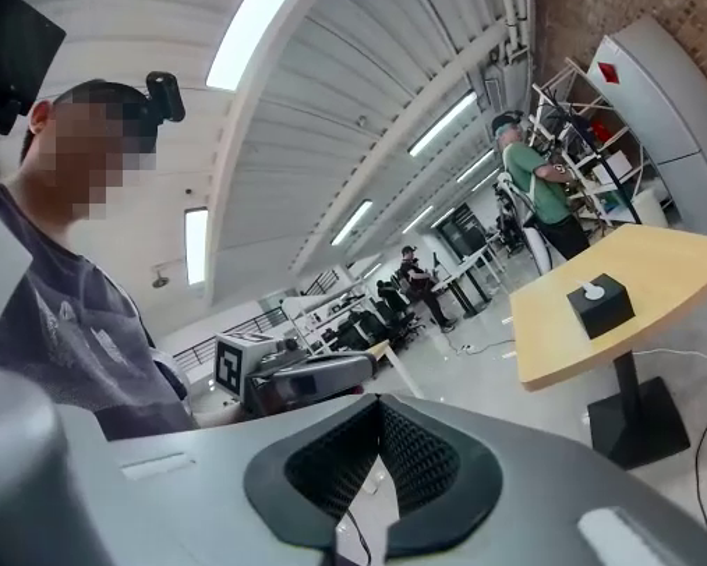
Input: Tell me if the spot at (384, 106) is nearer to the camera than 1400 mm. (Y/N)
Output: N.
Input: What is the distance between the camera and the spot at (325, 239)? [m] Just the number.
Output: 4.005
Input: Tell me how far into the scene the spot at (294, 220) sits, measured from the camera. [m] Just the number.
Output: 3.251
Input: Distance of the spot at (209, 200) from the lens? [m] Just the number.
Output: 1.832
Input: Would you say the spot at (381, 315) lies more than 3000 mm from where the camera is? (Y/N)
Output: Y.
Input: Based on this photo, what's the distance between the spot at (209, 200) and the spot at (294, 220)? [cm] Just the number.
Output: 151.1
